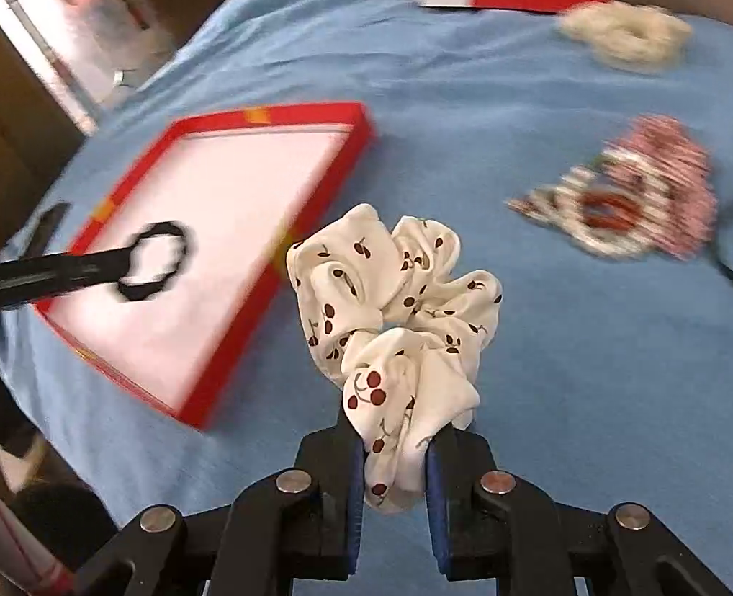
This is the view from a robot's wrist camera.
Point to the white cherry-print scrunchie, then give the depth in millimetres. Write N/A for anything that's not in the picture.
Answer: (395,302), 122 mm
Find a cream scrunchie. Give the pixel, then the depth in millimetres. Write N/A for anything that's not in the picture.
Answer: (627,32), 286 mm
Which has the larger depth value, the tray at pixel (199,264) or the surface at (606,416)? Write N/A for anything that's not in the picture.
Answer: the tray at pixel (199,264)
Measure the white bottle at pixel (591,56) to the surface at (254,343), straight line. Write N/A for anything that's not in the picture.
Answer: N/A
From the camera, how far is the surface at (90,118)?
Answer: 864 mm
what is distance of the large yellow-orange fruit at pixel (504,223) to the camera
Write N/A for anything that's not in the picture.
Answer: N/A
